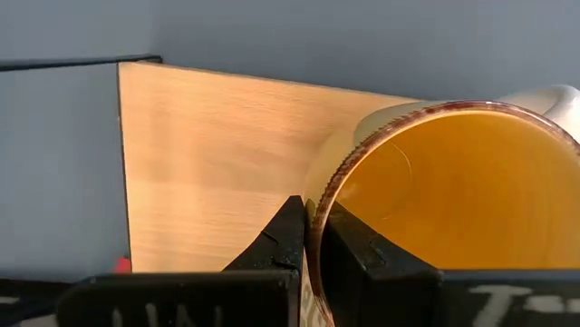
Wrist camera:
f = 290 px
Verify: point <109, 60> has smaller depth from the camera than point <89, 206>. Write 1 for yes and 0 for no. 1
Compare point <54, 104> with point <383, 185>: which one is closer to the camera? point <383, 185>
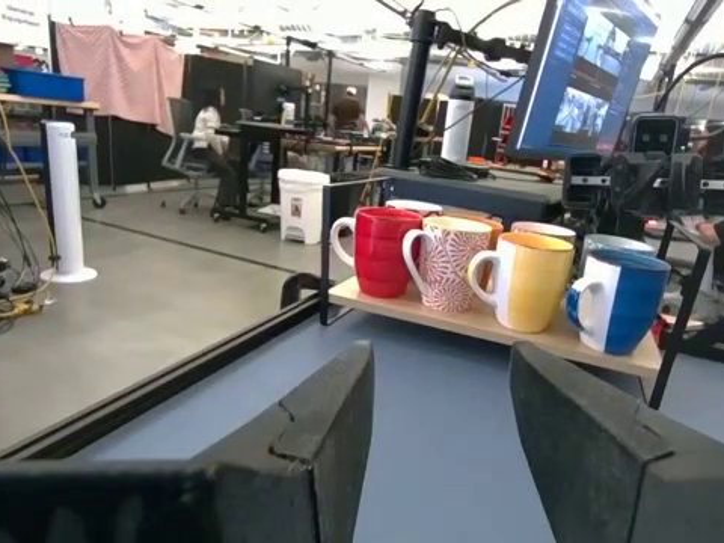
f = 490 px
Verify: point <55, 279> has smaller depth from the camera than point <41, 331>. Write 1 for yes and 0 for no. 0
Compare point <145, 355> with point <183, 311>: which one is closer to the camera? point <145, 355>
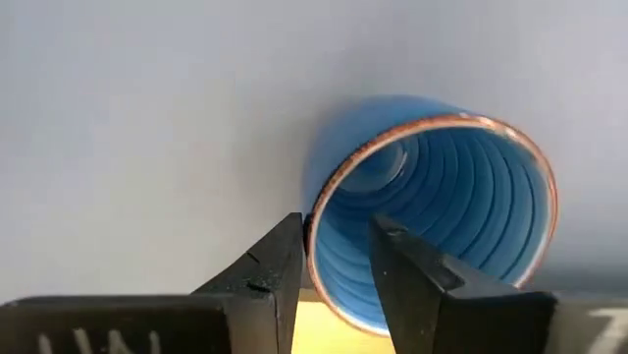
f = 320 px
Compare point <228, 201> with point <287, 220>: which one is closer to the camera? point <287, 220>
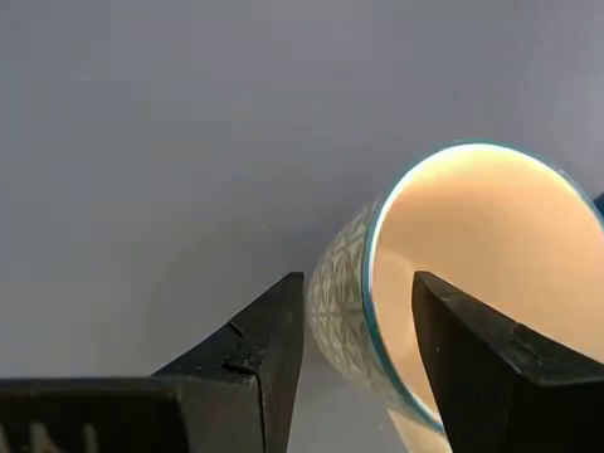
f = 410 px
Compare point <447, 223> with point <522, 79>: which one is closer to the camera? point <447, 223>
